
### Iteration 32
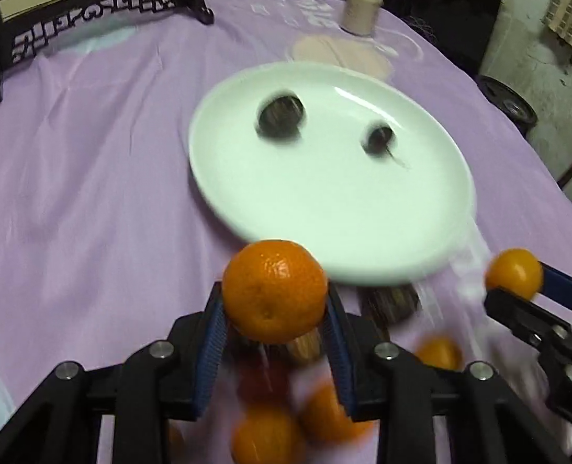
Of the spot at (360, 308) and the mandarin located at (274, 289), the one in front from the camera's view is the mandarin located at (274, 289).

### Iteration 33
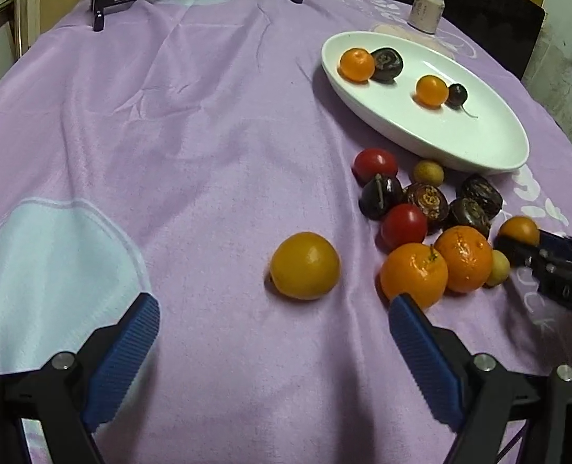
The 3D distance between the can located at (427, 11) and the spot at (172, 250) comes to 655 millimetres.
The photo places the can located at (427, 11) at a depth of 490 millimetres.

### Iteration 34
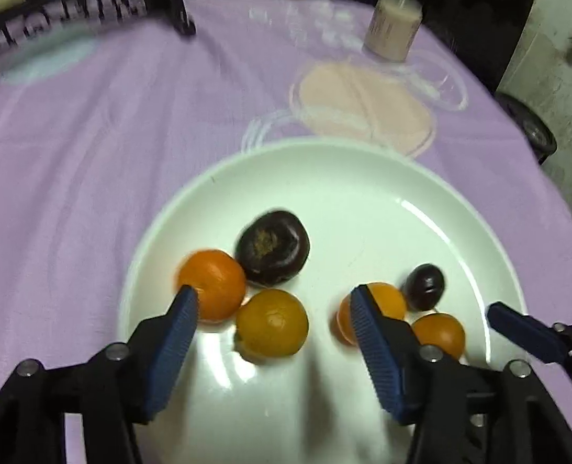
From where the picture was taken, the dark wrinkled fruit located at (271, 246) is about 171 millimetres away.

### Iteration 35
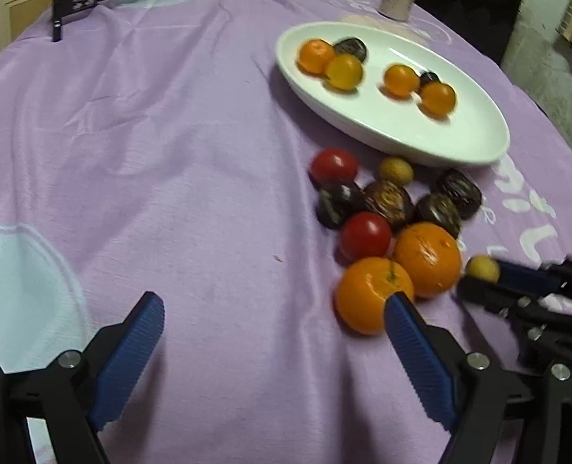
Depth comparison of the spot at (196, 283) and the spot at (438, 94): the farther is the spot at (438, 94).
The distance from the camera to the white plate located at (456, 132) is 285 millimetres.
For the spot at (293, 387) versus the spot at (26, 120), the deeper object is the spot at (26, 120).
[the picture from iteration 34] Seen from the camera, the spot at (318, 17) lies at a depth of 421 millimetres.
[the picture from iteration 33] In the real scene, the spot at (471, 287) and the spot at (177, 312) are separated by 175 millimetres, point to point.

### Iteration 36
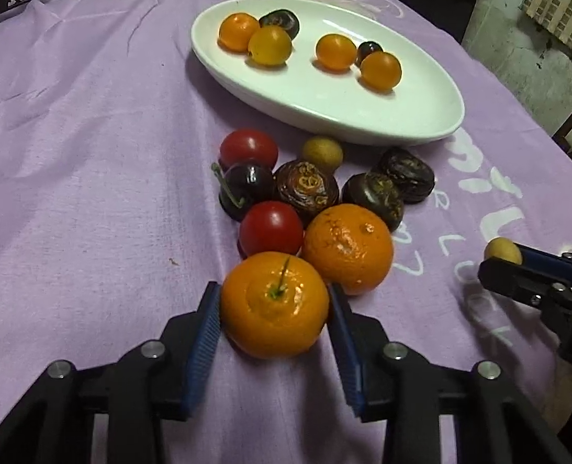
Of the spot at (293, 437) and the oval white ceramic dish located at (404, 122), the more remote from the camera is the oval white ceramic dish located at (404, 122).
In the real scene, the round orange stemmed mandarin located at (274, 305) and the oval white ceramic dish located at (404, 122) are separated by 212 millimetres, point to point.
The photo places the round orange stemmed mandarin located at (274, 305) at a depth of 103 millimetres.
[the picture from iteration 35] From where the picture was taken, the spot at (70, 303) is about 139 millimetres away.
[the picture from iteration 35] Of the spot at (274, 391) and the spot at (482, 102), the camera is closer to the spot at (274, 391).
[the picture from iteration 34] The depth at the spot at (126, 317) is 138 millimetres.
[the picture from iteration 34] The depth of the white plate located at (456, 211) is 220 millimetres.
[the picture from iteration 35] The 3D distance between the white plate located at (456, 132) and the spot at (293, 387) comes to 283 millimetres.
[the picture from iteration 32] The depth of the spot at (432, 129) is 305 millimetres.
